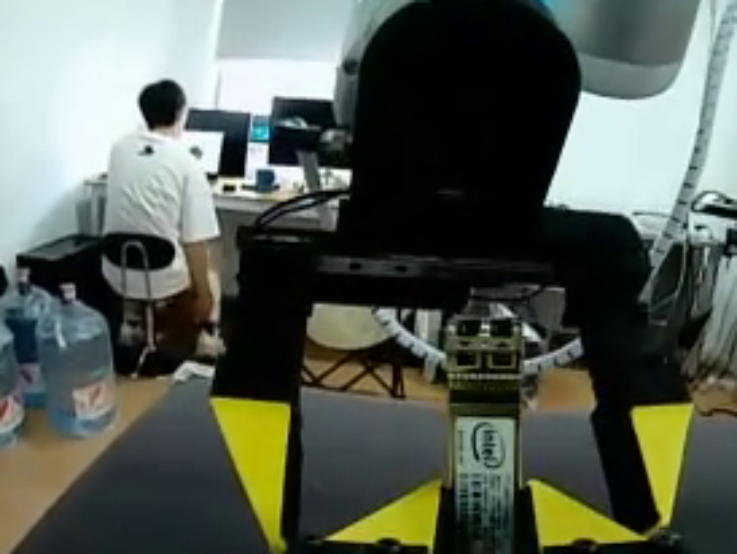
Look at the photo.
Tell me the distance from the viewpoint to point (321, 471).
A: 2.7 feet B: 1.5 feet
Answer: B: 1.5 feet
What's the distance to point (278, 536) from the camera position?
A: 0.7 feet B: 0.4 feet
Answer: B: 0.4 feet
is point (63, 165) closer than 5.9 feet to the camera
A: No B: Yes
Answer: A: No
From this vantage point, how far off is point (703, 463)?
A: 1.1 feet B: 1.5 feet
Answer: B: 1.5 feet
